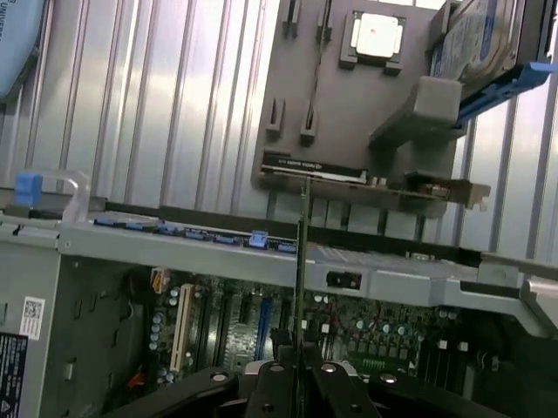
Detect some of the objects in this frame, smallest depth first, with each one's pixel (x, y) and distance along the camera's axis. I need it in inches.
1. light blue plastic object: [532, 75], 8.1 in
2. light blue plastic object: [28, 185], 8.5 in
3. light blue plastic object: [289, 248], 9.0 in
4. light blue plastic object: [258, 239], 9.4 in
5. light blue plastic object: [138, 226], 9.4 in
6. light blue plastic object: [191, 235], 9.4 in
7. light blue plastic object: [164, 229], 9.6 in
8. light blue plastic object: [219, 239], 9.7 in
9. silver hard drive: [480, 44], 10.0 in
10. green motherboard: [196, 323], 13.9 in

